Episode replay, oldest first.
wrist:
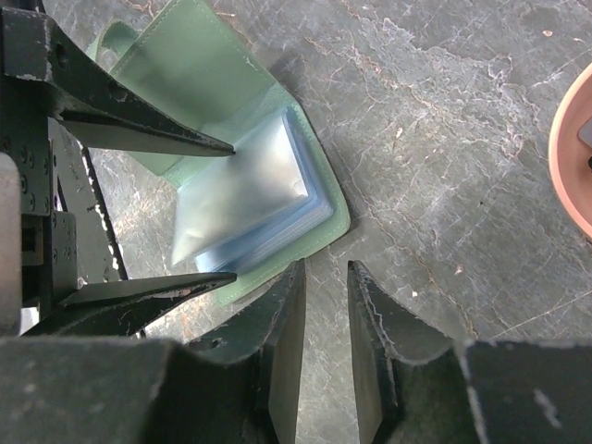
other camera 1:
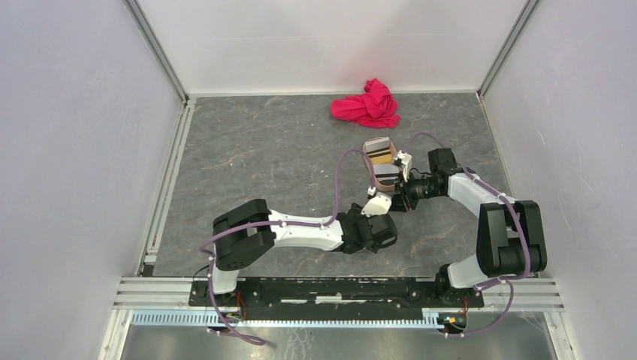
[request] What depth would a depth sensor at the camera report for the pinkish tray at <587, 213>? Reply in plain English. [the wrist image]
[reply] Estimated at 13 cm.
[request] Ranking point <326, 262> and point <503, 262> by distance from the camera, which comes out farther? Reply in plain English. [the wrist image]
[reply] Point <326, 262>, by depth.
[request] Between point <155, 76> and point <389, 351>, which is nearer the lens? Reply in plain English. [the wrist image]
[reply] Should be point <389, 351>.
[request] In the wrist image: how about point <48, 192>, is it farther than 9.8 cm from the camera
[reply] Yes
